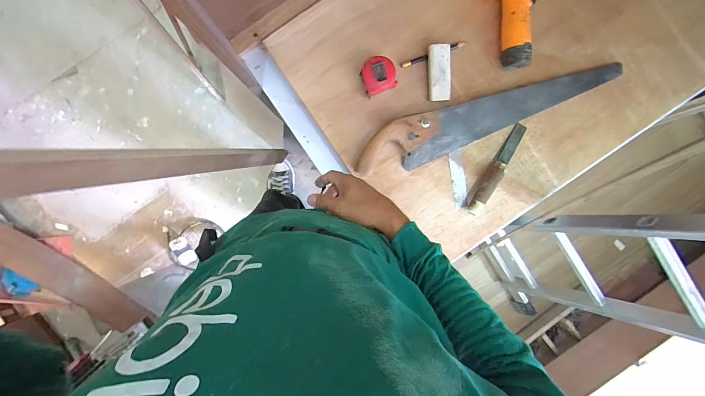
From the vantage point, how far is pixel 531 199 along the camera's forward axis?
68.4 centimetres

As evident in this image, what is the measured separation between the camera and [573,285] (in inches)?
59.23

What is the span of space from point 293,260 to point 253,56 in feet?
1.57

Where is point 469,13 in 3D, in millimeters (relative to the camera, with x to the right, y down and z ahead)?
(230, -361, 638)

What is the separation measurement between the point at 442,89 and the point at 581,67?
293 millimetres

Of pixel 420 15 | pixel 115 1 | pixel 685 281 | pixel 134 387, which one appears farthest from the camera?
pixel 115 1

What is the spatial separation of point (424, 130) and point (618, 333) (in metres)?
1.15

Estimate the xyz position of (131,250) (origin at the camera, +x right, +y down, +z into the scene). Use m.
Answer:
(-0.933, 0.220, 1.392)

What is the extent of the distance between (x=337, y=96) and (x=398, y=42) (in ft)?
0.51

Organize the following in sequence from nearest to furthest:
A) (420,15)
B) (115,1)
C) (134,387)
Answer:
1. (134,387)
2. (420,15)
3. (115,1)

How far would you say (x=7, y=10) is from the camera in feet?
4.36

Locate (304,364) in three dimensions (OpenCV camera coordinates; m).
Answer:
(-0.032, 0.111, 0.220)

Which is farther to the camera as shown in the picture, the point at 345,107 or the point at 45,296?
the point at 45,296

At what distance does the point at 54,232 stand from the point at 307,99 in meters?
1.37

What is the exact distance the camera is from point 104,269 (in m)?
1.40

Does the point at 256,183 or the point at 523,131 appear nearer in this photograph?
the point at 523,131

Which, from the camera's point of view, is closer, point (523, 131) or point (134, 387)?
point (134, 387)

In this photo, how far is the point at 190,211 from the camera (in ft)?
4.58

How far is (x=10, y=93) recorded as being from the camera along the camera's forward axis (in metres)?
1.34

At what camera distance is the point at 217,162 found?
0.55 m

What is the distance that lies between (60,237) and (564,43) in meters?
1.84

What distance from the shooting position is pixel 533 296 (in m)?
1.39

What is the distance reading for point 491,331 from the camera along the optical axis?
1.298ft
